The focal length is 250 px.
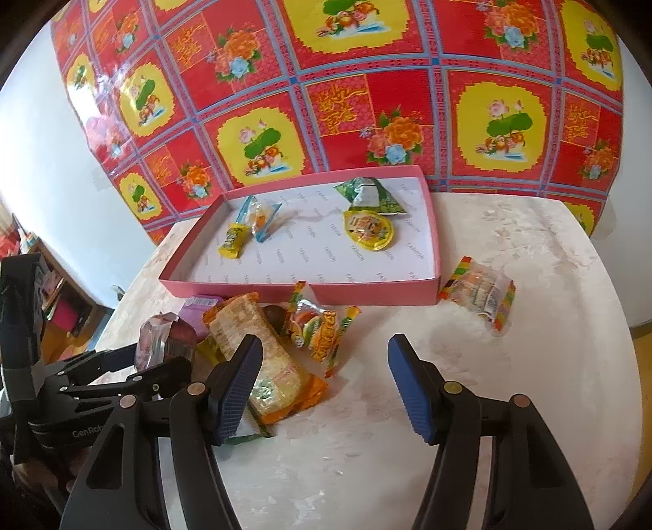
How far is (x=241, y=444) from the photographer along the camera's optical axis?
0.451ft

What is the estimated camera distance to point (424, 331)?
164 millimetres

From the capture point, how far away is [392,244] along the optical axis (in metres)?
0.23

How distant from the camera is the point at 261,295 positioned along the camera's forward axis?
0.668ft

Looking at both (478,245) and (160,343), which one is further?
(478,245)

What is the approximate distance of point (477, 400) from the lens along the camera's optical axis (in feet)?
0.20

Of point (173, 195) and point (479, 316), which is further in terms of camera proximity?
point (173, 195)

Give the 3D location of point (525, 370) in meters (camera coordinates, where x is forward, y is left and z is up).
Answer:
(0.119, -0.133, -0.065)

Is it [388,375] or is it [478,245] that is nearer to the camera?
[388,375]

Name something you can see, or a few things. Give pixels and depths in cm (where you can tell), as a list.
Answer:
- counter (530, 387)
- orange candy bag (322, 326): 15.4 cm

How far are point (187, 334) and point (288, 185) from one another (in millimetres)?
228

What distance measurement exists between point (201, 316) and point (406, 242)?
19.9cm

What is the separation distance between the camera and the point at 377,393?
0.14m

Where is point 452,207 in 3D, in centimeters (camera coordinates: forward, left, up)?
(24.3, -13.7, 7.2)

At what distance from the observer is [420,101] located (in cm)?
19.9

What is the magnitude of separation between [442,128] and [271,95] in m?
0.19

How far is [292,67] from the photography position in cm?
19.5

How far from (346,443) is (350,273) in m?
0.14
